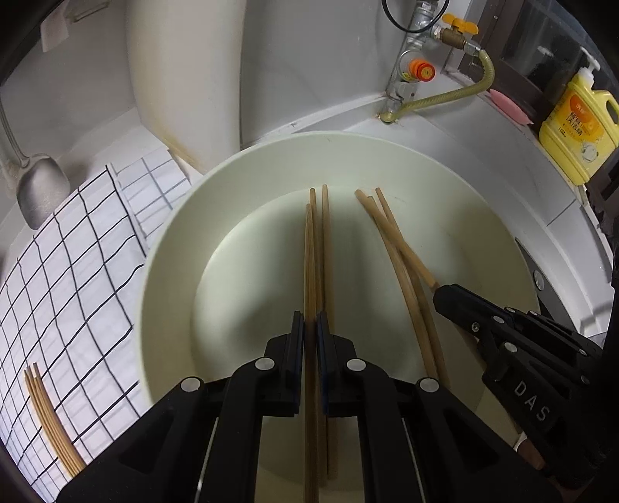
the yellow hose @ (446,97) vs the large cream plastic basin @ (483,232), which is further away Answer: the yellow hose
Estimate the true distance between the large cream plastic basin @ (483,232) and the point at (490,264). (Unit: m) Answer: 0.033 metres
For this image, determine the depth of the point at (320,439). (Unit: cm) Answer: 9.4 centimetres
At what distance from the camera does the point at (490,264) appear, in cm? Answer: 18.5 centimetres
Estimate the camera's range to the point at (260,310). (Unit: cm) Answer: 15.7 centimetres
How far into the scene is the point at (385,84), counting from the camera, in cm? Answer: 32.3 centimetres
